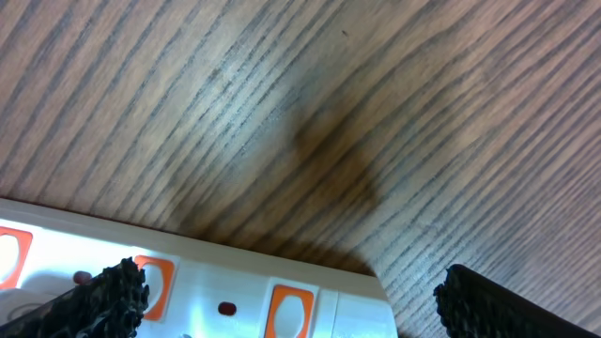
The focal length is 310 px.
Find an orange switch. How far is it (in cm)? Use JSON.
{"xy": [291, 308], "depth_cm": 11.2}
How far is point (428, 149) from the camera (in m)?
0.123
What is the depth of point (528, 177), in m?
0.125
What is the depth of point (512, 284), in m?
0.133
